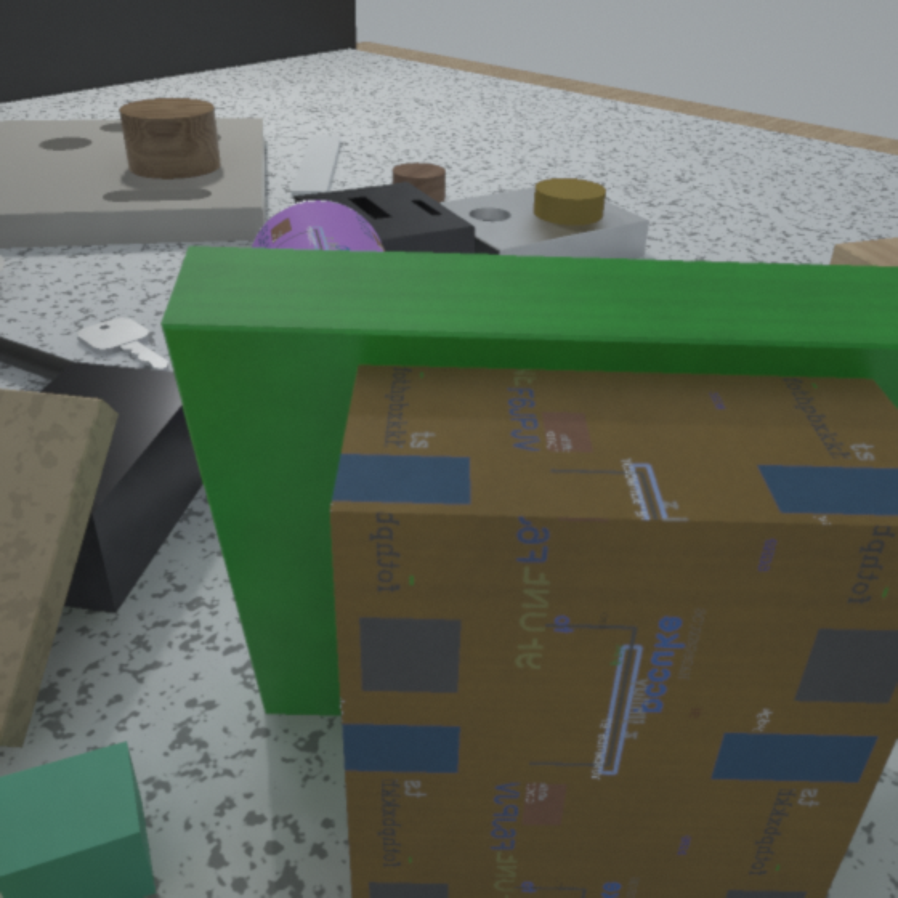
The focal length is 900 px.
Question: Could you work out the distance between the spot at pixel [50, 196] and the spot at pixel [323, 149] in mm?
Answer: 189 millimeters

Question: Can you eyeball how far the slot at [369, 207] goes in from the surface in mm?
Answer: 7 millimeters

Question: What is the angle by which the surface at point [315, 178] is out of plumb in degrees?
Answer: 90°

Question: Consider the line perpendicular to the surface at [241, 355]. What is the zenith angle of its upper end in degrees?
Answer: 76°

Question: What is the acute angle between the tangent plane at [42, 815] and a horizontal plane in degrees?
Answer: 0°

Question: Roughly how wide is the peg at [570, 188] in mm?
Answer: 34 millimeters

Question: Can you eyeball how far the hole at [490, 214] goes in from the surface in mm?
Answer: 6 millimeters

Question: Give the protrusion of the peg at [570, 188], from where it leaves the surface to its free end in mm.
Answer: 13 millimeters

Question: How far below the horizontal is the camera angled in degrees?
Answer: 33°

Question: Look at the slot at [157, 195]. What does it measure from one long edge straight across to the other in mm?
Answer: 19 millimeters

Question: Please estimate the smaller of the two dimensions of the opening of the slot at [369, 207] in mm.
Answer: 9 millimeters

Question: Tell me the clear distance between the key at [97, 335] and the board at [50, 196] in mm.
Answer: 93 millimeters

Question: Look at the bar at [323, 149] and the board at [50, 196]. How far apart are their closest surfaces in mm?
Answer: 15 millimeters

